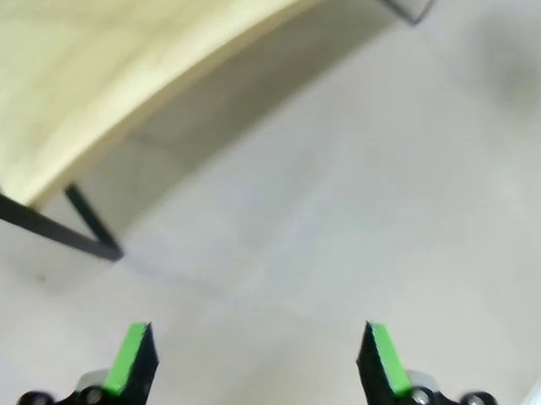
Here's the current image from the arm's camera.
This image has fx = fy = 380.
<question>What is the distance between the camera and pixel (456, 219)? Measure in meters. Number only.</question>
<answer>0.33</answer>
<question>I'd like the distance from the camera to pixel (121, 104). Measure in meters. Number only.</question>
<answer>0.16</answer>
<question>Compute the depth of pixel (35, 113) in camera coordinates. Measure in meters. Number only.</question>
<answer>0.16</answer>
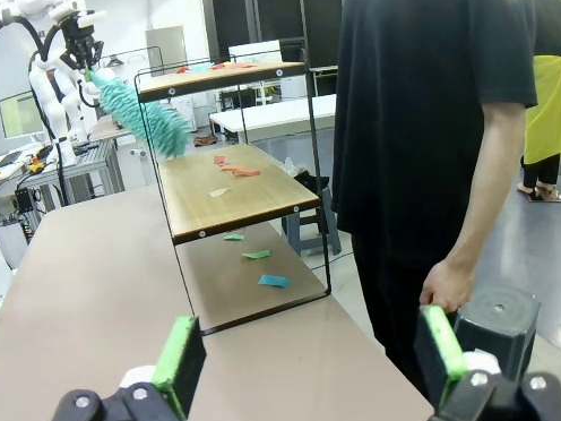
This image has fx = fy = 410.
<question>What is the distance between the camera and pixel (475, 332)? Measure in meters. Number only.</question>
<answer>1.07</answer>
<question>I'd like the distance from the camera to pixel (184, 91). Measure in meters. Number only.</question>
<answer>0.44</answer>
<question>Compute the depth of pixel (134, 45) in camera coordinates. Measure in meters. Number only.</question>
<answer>5.75</answer>
